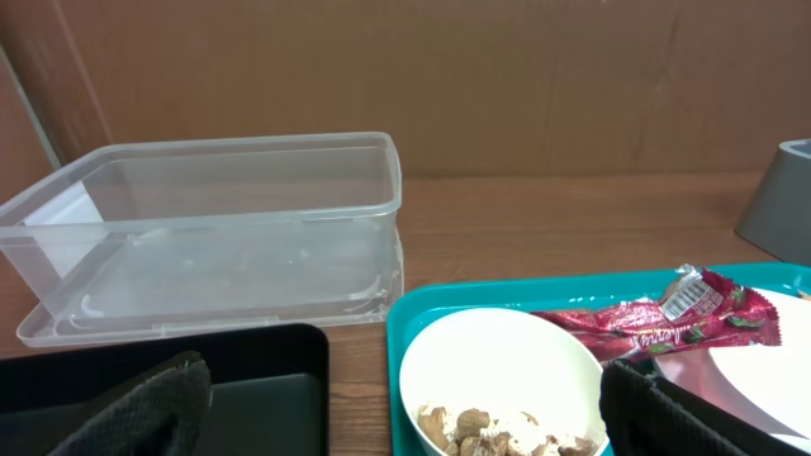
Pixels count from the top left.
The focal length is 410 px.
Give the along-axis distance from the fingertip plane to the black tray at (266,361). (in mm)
151 millimeters.
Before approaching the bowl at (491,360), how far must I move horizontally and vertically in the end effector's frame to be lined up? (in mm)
58 millimeters to the right, then 131 millimeters down.
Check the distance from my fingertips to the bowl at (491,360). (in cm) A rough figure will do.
20 centimeters.
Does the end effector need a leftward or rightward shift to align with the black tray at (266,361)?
Left.
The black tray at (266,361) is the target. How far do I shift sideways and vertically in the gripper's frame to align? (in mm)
100 millimeters to the left, then 142 millimeters down.
